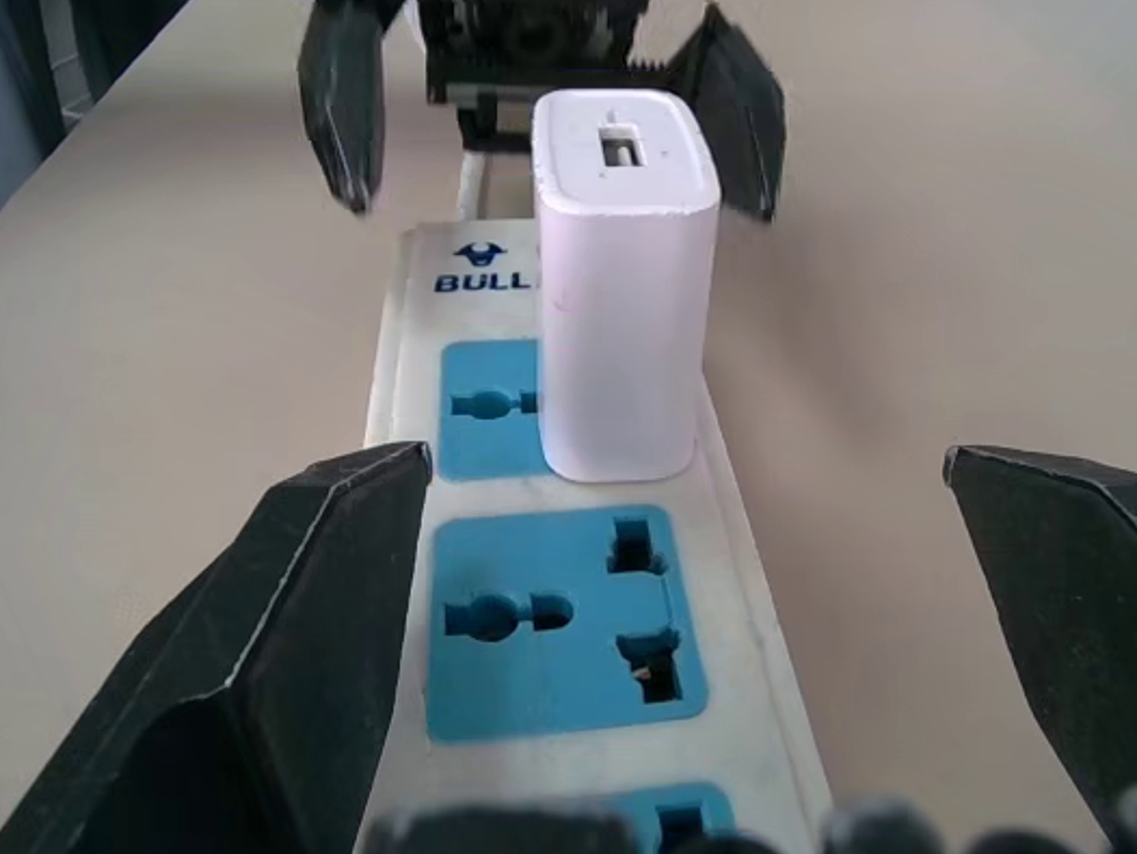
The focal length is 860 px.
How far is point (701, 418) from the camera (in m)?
0.15
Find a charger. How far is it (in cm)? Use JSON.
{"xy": [623, 275], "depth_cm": 11.6}
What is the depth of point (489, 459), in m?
0.14
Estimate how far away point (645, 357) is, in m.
0.12
